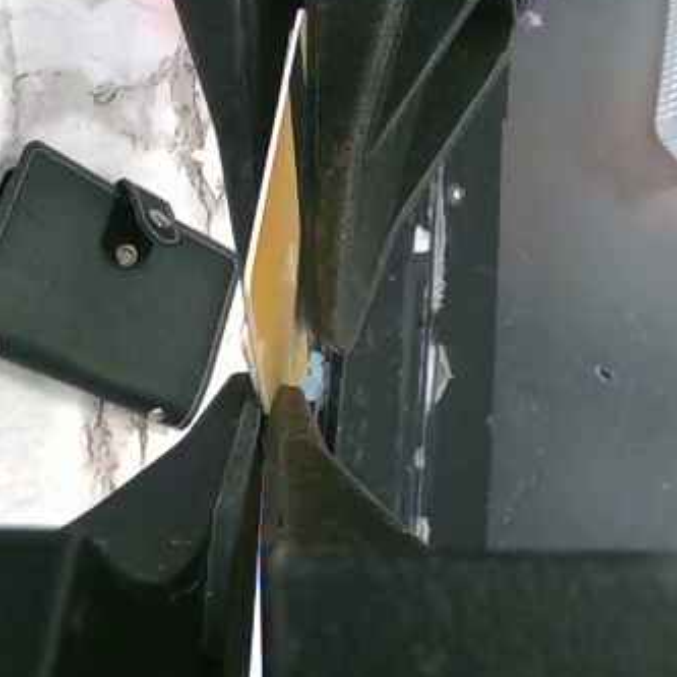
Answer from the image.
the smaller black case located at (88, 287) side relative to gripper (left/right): left
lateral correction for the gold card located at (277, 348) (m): right 0.004
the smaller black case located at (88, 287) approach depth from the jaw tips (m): 0.120
